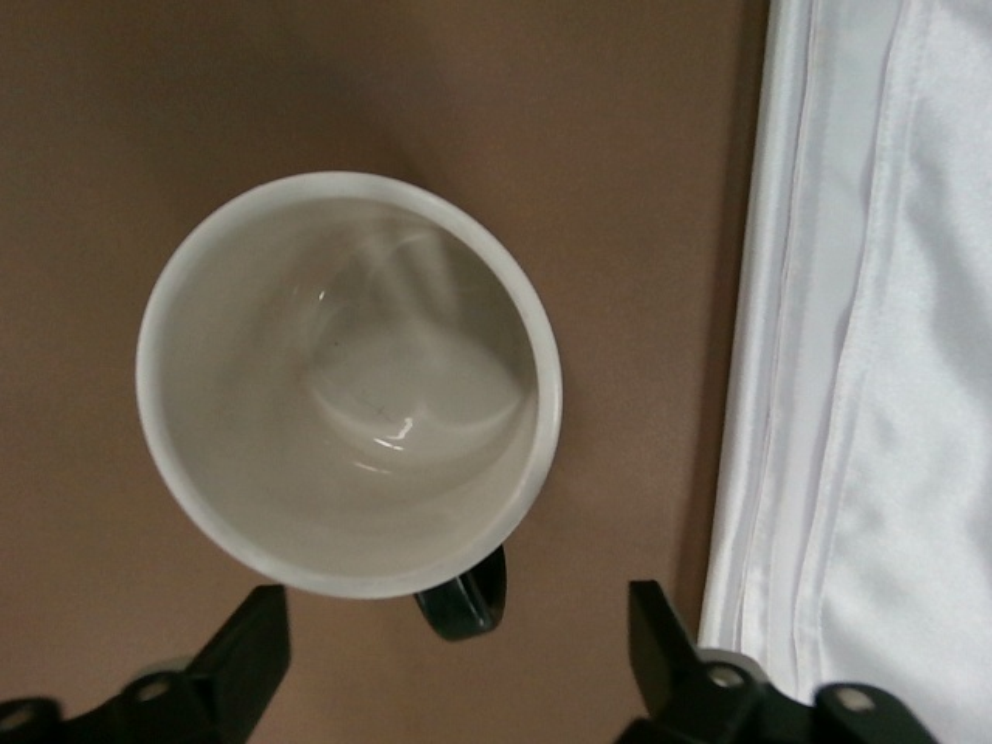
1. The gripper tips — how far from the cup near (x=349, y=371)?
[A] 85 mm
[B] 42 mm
A
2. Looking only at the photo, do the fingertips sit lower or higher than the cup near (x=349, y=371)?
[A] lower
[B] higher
A
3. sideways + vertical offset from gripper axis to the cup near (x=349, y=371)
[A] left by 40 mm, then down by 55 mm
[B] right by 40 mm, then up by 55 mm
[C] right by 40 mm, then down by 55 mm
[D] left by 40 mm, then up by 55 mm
D
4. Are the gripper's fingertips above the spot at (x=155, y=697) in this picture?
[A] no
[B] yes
B
